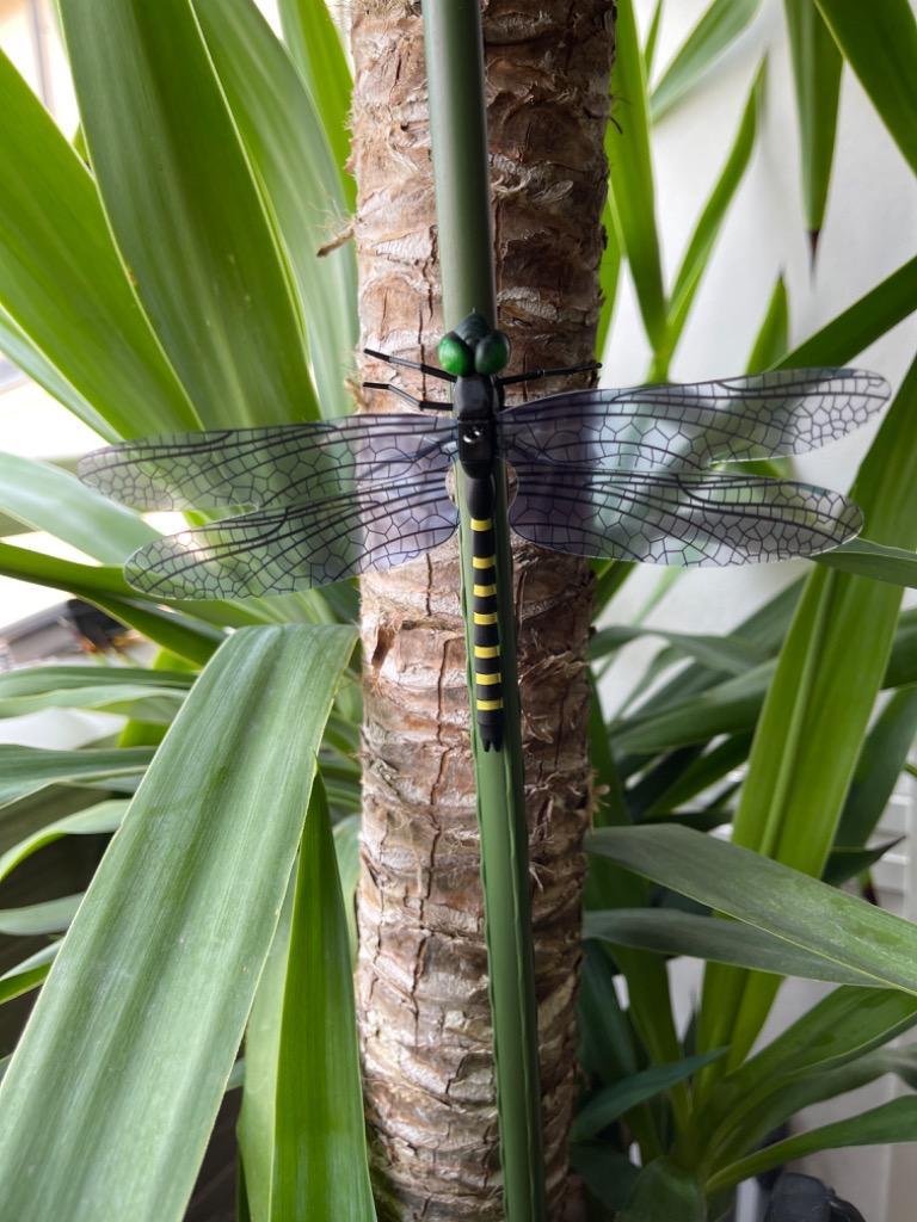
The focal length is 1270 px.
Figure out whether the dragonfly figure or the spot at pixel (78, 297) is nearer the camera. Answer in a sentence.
When the spot at pixel (78, 297) and the dragonfly figure are compared by distance to the camera, the closer is the dragonfly figure.
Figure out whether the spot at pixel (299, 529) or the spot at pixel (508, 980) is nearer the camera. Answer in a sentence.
When the spot at pixel (508, 980) and the spot at pixel (299, 529) are compared by distance to the camera, the closer is the spot at pixel (508, 980).
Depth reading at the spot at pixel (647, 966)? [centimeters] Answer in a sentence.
Relative to the camera, the spot at pixel (647, 966) sits at a depth of 28.8 centimetres.
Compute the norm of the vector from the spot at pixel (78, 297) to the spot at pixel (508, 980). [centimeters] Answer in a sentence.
The actual distance between the spot at pixel (78, 297) and the spot at pixel (508, 980) is close to 15.5 centimetres.
